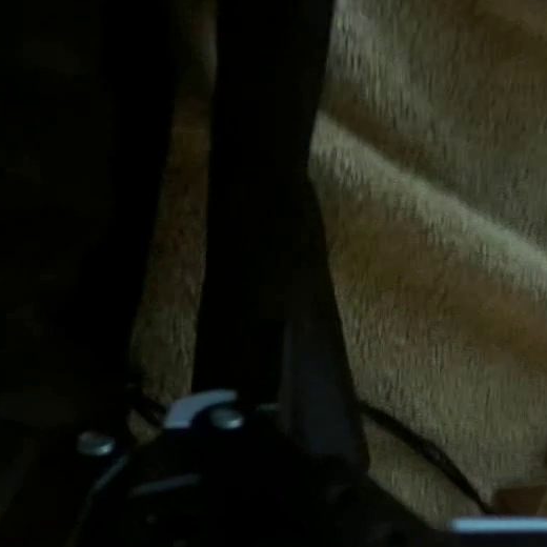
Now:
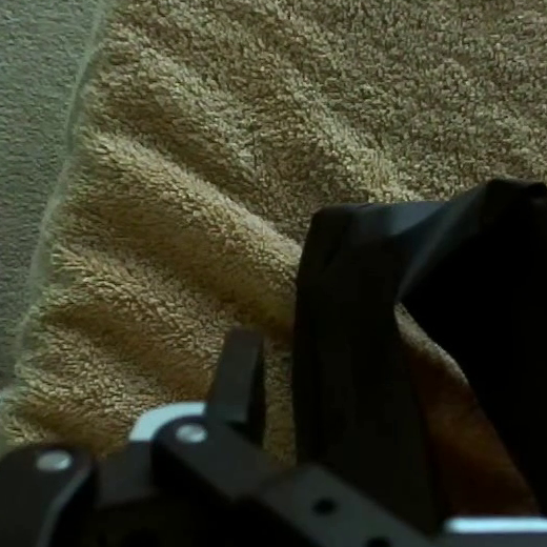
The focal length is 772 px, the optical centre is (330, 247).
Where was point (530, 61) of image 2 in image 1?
out of view
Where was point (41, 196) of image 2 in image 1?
out of view
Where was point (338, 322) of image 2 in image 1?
out of view
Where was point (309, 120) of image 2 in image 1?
out of view
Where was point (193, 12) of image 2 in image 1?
out of view
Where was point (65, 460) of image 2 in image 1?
on the gripper
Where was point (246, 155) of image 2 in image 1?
out of view
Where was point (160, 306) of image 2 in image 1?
out of view
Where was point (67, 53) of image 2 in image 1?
out of view
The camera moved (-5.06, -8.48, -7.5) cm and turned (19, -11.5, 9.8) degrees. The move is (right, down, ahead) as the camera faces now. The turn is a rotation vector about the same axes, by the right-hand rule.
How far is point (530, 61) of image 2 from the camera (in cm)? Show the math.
Match in image 1: out of view, so can't triangulate
Depth ≈ 38.2 cm
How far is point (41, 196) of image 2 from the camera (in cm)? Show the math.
Match in image 1: out of view, so can't triangulate
Depth ≈ 109.7 cm
